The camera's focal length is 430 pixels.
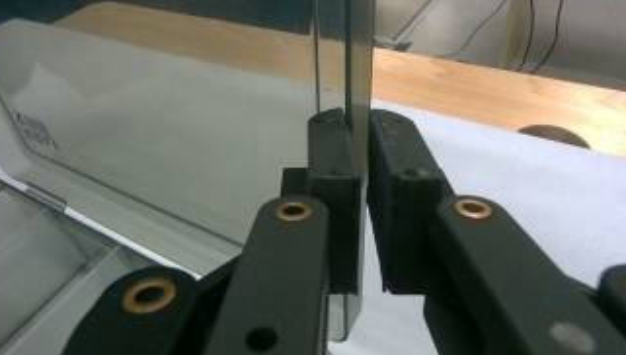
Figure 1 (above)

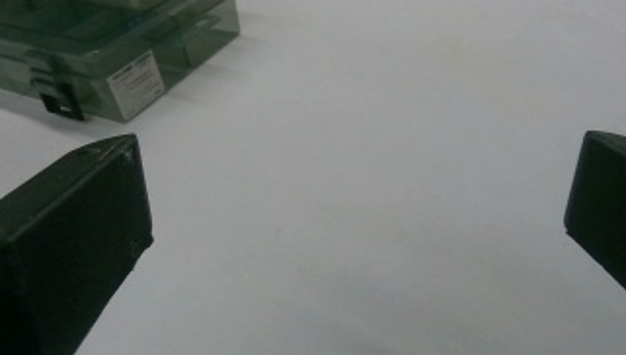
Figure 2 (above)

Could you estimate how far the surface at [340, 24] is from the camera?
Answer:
33 centimetres
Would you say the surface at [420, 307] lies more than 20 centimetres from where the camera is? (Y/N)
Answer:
N
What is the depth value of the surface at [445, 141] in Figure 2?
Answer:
22 centimetres
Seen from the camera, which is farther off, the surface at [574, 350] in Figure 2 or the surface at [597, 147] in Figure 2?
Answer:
the surface at [574, 350] in Figure 2
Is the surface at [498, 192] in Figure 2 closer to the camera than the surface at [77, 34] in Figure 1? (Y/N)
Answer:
N
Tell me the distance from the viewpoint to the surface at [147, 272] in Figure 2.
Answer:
18 centimetres
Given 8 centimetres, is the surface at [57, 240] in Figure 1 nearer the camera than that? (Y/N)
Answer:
N
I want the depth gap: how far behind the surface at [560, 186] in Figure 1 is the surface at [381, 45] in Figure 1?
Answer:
147 centimetres
